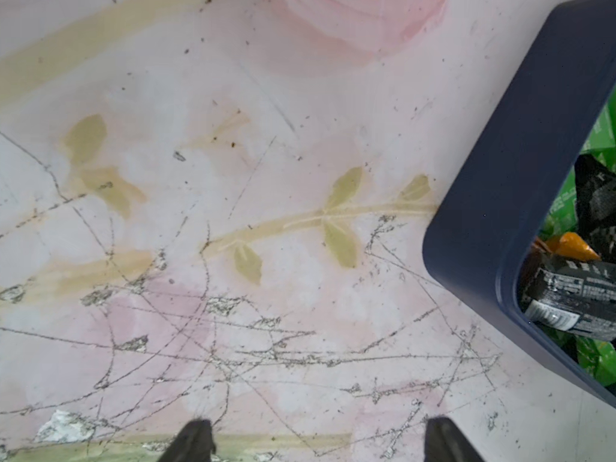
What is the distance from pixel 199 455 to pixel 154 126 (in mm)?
118

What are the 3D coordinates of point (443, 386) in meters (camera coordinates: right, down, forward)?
(0.087, 0.094, 0.262)

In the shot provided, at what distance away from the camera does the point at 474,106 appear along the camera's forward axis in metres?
0.227

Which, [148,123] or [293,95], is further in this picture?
[293,95]

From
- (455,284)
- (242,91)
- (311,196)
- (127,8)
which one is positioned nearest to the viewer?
(127,8)

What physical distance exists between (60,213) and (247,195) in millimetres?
73

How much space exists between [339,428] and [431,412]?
0.068m

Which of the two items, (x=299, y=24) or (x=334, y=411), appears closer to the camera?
(x=299, y=24)

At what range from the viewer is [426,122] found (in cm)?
21.5

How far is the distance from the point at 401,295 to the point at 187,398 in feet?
0.402

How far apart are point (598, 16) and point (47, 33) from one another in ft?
0.839

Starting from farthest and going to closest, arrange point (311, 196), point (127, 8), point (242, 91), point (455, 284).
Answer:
1. point (455, 284)
2. point (311, 196)
3. point (242, 91)
4. point (127, 8)

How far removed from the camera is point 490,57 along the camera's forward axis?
224 millimetres

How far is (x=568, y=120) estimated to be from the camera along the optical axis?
19.1 centimetres

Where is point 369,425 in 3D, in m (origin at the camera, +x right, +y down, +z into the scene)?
(0.037, 0.107, 0.242)

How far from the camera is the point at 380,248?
0.219m

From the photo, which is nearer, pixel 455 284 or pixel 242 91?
pixel 242 91

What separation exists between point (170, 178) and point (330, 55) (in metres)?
0.090

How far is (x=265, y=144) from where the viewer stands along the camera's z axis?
0.182m

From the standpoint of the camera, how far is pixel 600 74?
18.9 centimetres

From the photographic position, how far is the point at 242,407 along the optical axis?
204 mm

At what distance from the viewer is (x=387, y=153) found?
20.9cm

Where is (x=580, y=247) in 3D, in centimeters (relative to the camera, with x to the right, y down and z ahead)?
(15.7, 0.8, 22.8)
